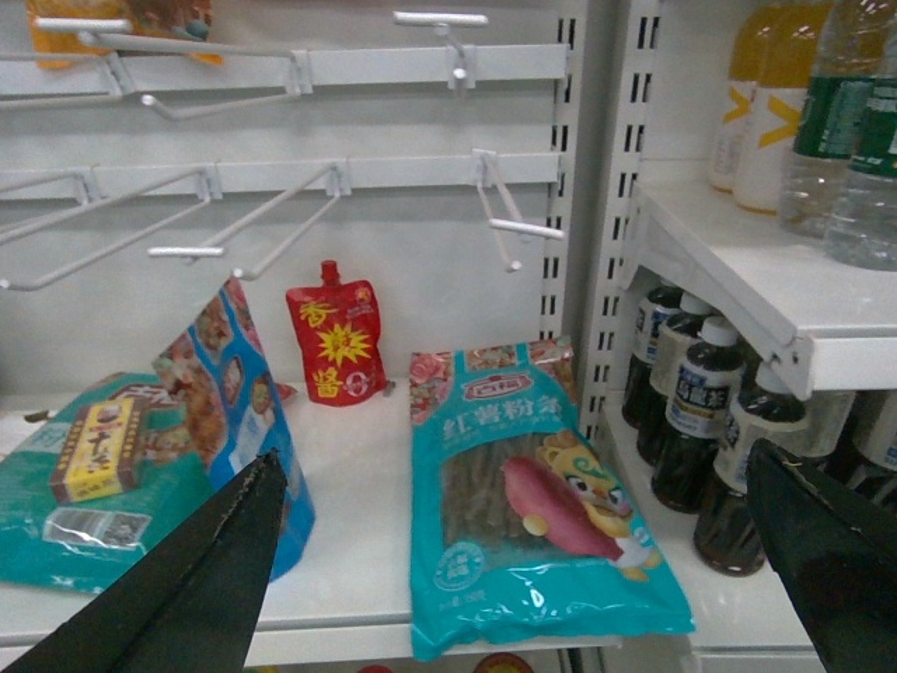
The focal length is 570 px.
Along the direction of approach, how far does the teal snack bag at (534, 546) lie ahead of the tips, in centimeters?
22 cm
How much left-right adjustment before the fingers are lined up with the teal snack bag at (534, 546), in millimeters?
50 mm right
